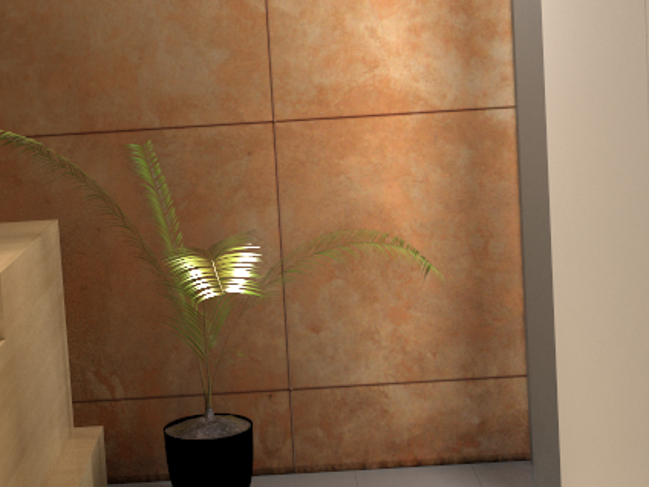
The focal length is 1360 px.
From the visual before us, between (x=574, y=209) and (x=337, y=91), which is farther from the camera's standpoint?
(x=337, y=91)

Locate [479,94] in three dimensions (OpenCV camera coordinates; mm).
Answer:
(517, -499, 4537)

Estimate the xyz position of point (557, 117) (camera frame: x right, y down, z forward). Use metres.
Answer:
(0.48, -0.26, 2.83)

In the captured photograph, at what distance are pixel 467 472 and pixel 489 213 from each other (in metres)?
0.87

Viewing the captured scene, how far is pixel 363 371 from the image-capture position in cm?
467

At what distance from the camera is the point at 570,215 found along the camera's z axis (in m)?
2.78

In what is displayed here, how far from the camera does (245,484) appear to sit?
14.2 ft

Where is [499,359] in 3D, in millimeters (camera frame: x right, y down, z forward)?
(593, 390, 4681)

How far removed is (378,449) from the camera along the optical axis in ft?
15.5

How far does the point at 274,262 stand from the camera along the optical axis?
4598 millimetres

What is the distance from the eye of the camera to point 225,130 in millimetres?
4519

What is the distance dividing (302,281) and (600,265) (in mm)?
2143

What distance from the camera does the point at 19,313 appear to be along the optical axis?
378cm

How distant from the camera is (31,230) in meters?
4.31

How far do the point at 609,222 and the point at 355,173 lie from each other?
215cm

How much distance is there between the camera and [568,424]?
2.95 meters

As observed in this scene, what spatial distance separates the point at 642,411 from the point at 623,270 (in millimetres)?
241

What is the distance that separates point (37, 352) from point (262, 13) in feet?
4.40

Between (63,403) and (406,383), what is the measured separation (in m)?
1.16

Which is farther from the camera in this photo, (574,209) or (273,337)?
(273,337)

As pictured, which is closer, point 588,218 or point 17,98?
point 588,218
